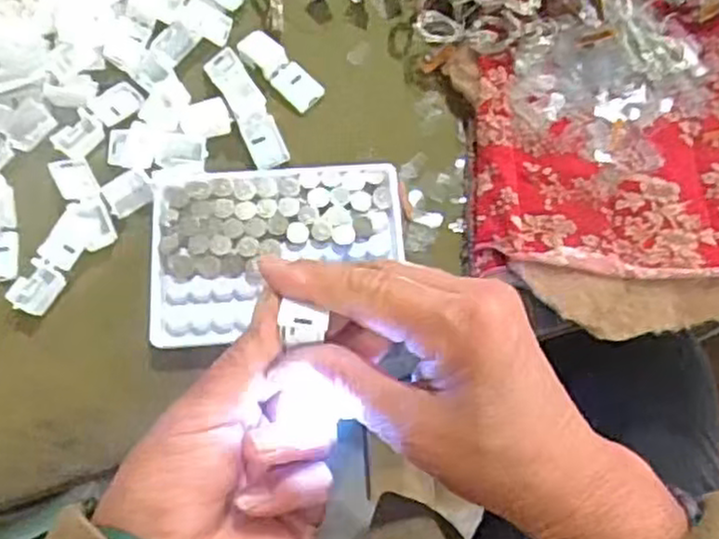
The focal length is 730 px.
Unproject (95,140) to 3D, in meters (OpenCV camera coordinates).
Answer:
(-0.147, -0.072, 0.408)

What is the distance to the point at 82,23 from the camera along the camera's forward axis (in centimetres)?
39.8

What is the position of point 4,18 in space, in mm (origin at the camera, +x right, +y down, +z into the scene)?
(-189, -134, 389)

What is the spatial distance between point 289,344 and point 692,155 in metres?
0.251

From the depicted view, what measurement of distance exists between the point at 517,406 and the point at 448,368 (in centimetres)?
3.0

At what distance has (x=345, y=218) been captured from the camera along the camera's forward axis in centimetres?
38.3

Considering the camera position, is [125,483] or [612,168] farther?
[612,168]

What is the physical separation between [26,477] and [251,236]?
0.160m

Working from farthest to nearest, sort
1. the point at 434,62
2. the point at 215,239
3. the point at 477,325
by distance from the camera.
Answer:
the point at 434,62 → the point at 215,239 → the point at 477,325

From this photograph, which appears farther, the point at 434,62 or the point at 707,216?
the point at 434,62

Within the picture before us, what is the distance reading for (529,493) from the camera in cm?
26.2

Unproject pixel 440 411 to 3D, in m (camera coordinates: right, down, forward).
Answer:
(0.029, 0.050, 0.258)

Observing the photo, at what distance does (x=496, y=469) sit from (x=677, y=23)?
0.960 feet

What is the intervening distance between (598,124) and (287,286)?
217 millimetres

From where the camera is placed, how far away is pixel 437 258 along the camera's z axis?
0.389m

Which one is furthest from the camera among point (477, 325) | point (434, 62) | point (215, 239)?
point (434, 62)

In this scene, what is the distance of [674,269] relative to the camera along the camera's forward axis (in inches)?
14.55

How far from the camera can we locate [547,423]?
0.267 meters

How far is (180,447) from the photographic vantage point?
256 mm

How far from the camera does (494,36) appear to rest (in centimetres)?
40.7

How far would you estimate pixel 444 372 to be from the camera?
10.10 inches

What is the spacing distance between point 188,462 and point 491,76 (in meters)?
0.266
